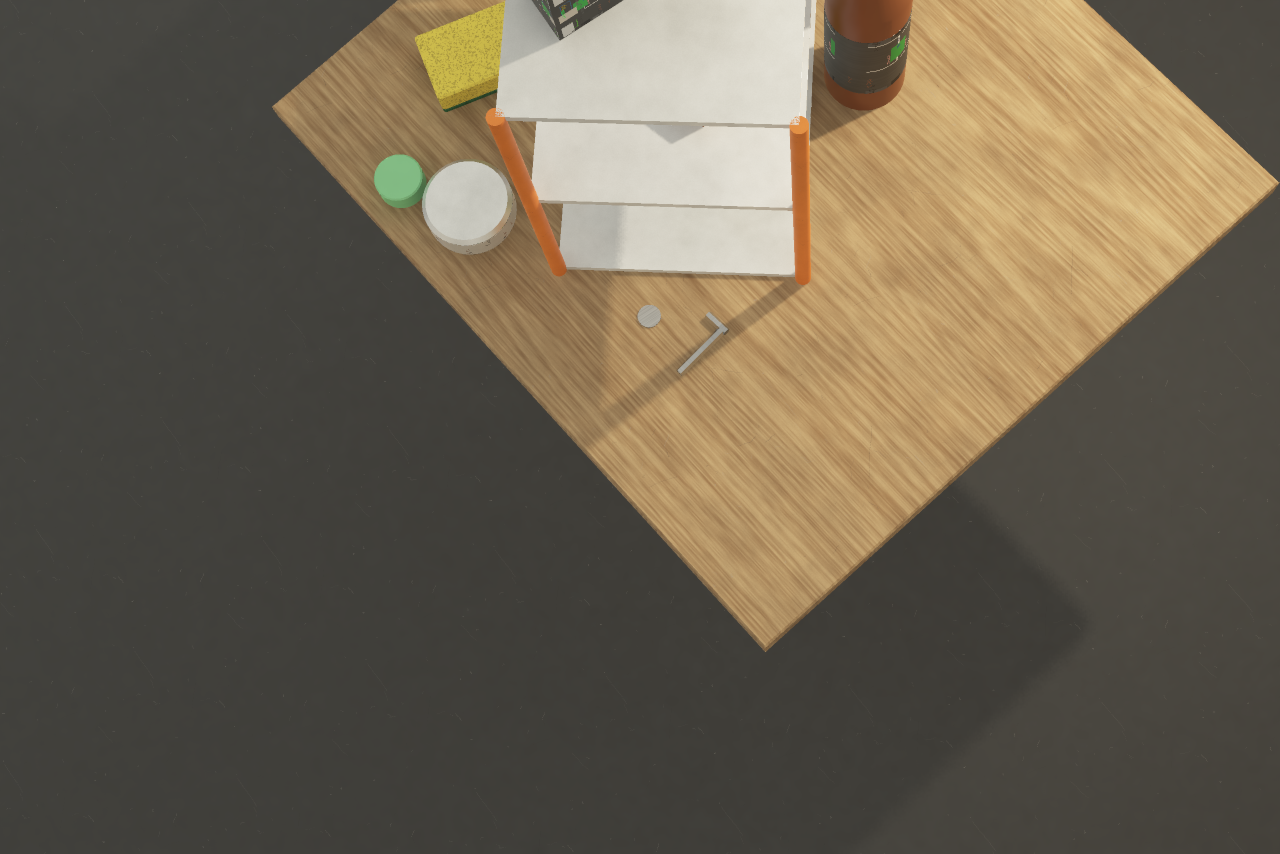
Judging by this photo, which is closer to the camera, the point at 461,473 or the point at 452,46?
the point at 452,46

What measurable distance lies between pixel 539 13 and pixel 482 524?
1147 mm

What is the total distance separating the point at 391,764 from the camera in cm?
245.8

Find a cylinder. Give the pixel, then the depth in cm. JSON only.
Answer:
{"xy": [400, 181], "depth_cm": 181.9}

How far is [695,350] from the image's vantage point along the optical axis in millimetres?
1776

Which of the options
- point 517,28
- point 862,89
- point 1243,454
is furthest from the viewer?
point 1243,454

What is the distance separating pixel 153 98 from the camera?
8.860 ft

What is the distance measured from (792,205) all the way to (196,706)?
49.70 inches

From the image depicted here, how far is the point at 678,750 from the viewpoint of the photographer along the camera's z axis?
2430 millimetres

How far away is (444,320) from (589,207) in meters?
0.806

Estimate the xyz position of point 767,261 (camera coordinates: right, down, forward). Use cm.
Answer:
(11.7, -15.2, 178.5)

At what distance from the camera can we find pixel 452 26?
1.838m

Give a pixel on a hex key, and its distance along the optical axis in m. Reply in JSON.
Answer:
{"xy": [706, 343], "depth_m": 1.772}

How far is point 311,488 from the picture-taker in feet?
8.368

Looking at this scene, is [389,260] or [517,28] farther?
[389,260]

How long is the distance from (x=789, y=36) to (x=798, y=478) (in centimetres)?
45.1

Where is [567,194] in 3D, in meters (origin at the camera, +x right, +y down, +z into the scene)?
(-0.061, -0.195, 1.625)

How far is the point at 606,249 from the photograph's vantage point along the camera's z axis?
1.802m

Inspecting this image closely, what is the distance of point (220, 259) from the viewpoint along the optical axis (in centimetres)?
263.6
